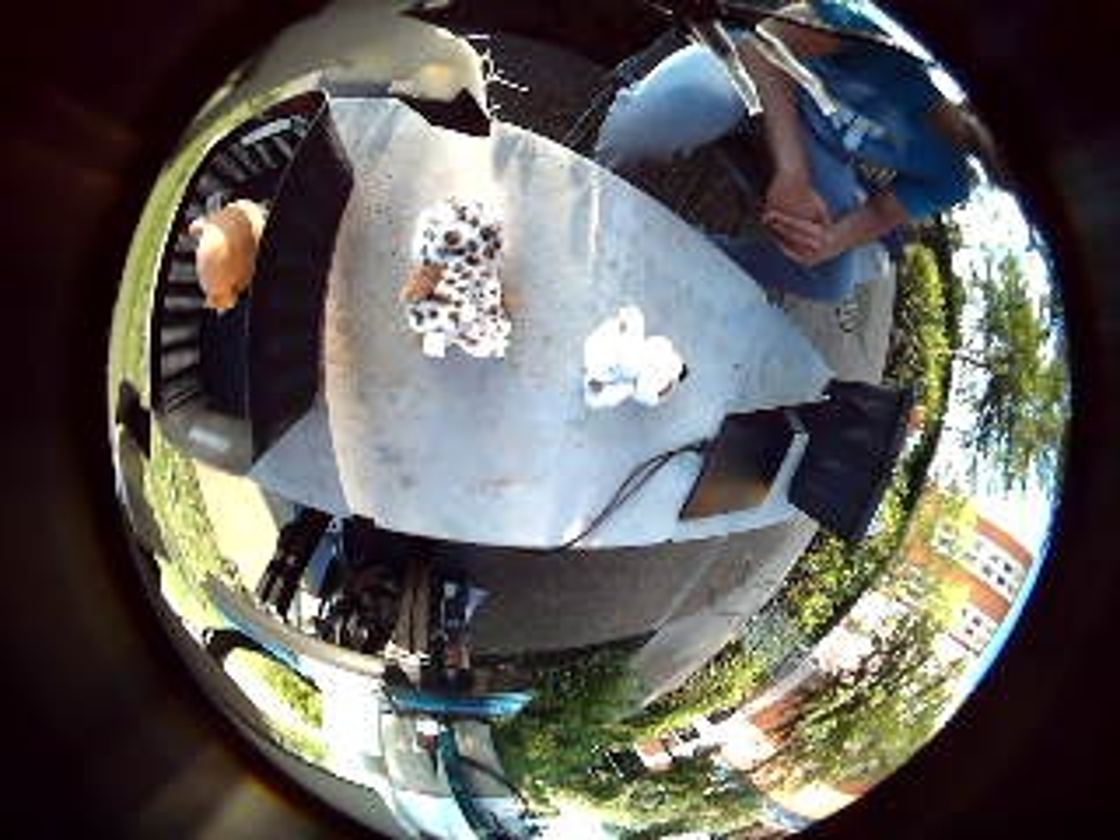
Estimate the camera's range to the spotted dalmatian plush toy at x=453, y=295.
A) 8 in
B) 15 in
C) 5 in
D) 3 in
A) 8 in
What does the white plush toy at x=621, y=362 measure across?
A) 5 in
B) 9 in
A) 5 in
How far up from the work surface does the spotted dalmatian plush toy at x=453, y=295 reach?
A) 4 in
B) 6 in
A) 4 in
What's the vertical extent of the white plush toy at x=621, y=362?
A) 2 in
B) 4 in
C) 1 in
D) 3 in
D) 3 in
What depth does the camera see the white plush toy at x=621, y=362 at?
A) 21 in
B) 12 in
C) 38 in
B) 12 in
